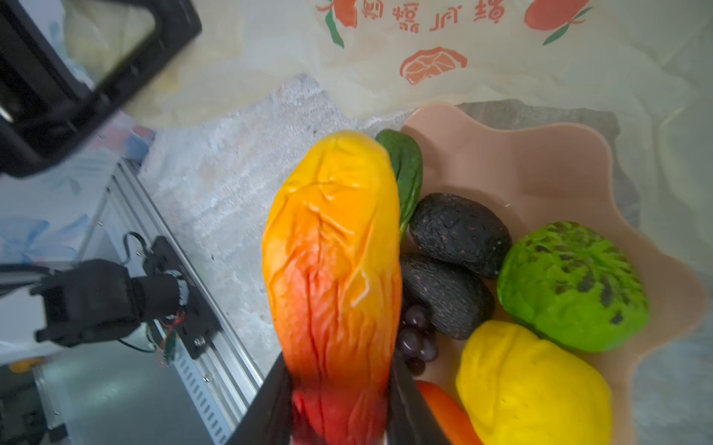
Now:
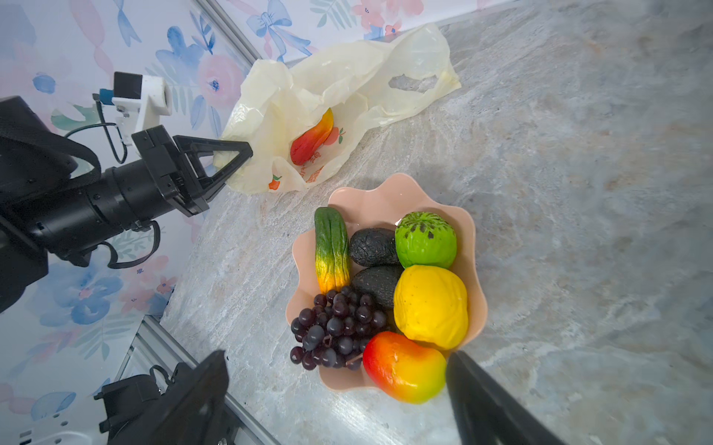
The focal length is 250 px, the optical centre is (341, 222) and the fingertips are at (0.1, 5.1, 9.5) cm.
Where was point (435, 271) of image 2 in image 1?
[587, 382]
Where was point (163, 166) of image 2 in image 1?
out of view
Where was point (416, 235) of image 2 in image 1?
[584, 302]
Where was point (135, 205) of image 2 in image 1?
out of view
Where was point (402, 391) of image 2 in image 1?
out of view
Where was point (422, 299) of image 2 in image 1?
[542, 423]
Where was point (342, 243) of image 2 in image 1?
[408, 210]
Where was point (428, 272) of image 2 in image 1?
[573, 380]
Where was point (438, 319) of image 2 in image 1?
out of view
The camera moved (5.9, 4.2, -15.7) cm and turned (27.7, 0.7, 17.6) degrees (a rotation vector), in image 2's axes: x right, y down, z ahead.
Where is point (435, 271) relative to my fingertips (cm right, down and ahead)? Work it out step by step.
Match in image 1: (587, 382)
Lens distortion: small
Without the rotation = (587, 382) rotated by (-27.7, -0.7, -17.6) degrees = (779, 486)
Shift in x = 779 − 435 = 344 px
Pixels from centre = 779 − 341 = 438 px
Depth = (focal length × move right − pixels from centre × move ahead) / shift = (250 × 5.9 − 438 × (-15.7)) / 344 = (1475 − (-6876.6)) / 344 = 8351.6 / 344 = 24.3 cm
Right of the camera ≈ 9.2 cm
Down from the camera ≈ 4.4 cm
Offset = (right, down, depth) − fingertips = (9.2, 4.4, 24.3) − (0.1, 5.1, 9.5) = (9.1, -0.7, 14.8) cm
Is that point where the fingertips would close? no
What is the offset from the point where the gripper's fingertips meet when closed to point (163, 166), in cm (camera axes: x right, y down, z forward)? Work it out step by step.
Match in image 1: out of view, so can't triangulate
Depth ≈ 23.7 cm
Right of the camera ≈ -16.8 cm
Down from the camera ≈ -5.0 cm
Offset = (right, down, depth) − fingertips = (-16.8, -5.0, 23.7) − (0.1, 5.1, 9.5) = (-16.9, -10.1, 14.2) cm
Is that point where the fingertips would close? no
